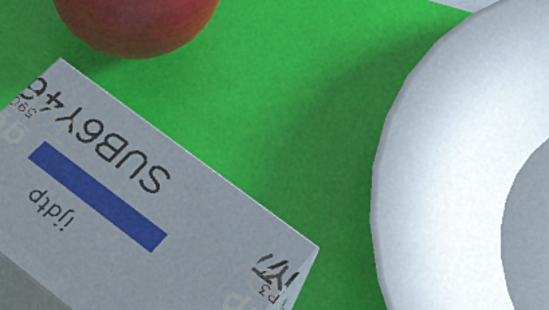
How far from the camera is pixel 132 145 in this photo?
33.2 cm

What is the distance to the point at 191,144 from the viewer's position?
0.449 m

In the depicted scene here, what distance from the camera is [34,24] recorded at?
1.529ft

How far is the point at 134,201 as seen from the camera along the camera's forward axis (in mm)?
323

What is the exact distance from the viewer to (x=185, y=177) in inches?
12.99

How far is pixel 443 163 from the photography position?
44.8cm

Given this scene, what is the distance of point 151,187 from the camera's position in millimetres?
326
